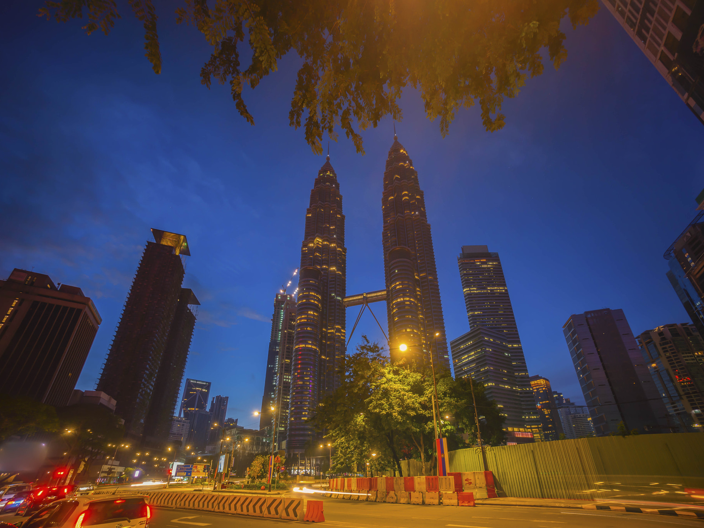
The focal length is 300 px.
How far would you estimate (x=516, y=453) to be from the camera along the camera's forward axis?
21897mm

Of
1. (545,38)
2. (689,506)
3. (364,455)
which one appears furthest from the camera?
(364,455)

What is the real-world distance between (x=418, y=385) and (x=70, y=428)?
7781cm

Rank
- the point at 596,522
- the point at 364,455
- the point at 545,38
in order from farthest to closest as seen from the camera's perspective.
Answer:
the point at 364,455 → the point at 596,522 → the point at 545,38

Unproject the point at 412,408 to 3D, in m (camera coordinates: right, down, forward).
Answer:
(5.55, 12.79, 26.80)

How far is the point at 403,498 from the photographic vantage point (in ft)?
66.3

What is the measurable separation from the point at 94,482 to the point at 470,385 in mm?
96731

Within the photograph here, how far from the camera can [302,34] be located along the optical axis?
4901 millimetres

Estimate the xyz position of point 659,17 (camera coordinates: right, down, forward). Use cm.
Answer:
(4871, -3880, 4552)

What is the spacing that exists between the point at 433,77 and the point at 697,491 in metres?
23.2

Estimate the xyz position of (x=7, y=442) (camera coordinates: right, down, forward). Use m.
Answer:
(-69.39, 36.23, 65.54)

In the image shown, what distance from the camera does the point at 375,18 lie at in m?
4.65

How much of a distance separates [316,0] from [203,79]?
6.99 ft

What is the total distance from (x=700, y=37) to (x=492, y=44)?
6755cm

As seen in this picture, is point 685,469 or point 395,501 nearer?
point 685,469

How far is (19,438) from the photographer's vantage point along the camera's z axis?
2820 inches

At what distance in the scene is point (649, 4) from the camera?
4607 centimetres

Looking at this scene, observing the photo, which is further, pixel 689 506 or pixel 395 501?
pixel 395 501

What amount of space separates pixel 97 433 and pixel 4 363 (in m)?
33.7

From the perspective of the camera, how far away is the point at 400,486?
21362 mm

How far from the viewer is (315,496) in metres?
31.7

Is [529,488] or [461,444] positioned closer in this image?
[529,488]

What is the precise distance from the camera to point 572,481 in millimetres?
18674
